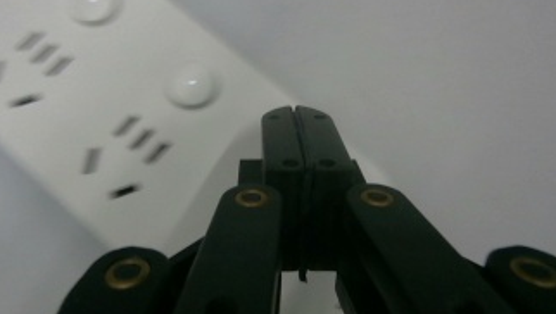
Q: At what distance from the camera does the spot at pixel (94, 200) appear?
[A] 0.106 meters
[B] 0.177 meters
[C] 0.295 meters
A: [A]
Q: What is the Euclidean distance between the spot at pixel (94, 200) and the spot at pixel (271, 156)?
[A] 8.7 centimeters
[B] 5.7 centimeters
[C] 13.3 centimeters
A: [B]
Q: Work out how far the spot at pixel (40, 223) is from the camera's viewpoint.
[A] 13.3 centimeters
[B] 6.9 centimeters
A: [A]
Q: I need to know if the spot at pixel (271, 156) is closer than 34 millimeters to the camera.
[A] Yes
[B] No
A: [B]
